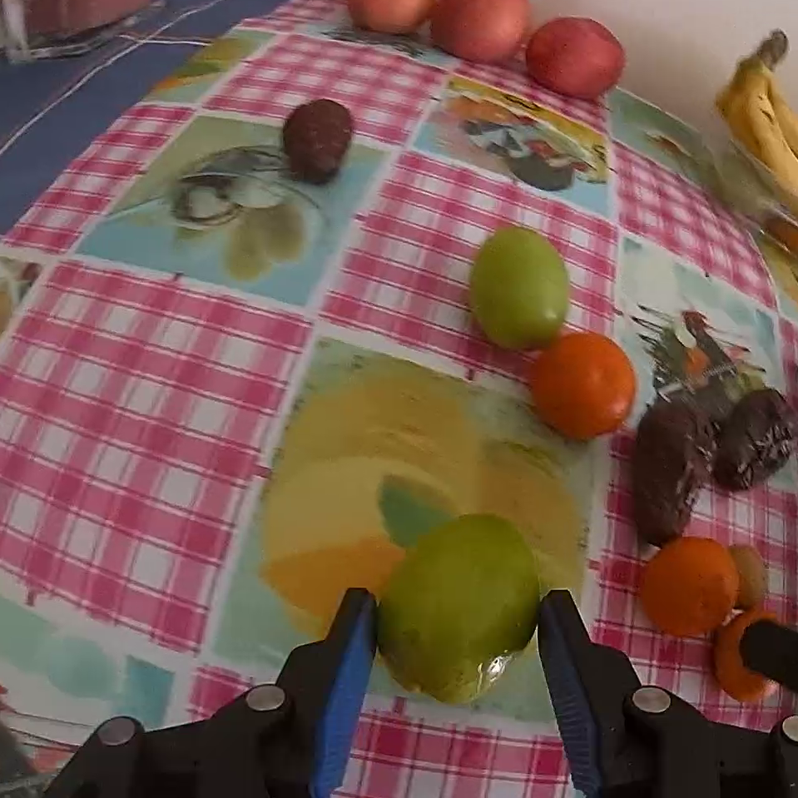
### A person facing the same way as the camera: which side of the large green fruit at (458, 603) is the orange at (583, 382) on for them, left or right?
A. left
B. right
B

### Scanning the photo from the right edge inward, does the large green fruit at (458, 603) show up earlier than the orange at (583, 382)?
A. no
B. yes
A

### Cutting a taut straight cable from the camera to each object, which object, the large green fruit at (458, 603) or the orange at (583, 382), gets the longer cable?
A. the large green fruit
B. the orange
B

